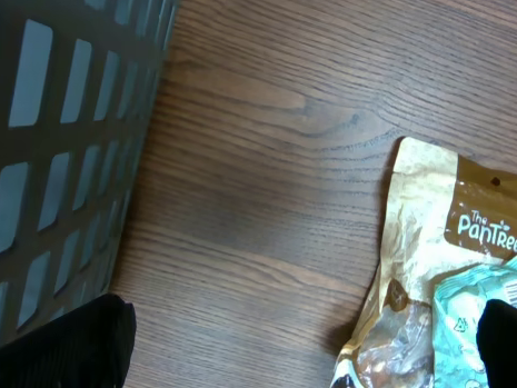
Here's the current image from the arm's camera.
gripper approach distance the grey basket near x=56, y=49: 4 cm
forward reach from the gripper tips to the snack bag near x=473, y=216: 15 cm
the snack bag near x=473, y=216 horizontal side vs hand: right
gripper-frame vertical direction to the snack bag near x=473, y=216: down
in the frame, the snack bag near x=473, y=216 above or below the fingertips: above
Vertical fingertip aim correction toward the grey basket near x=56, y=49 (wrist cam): up
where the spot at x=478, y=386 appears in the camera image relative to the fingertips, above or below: below
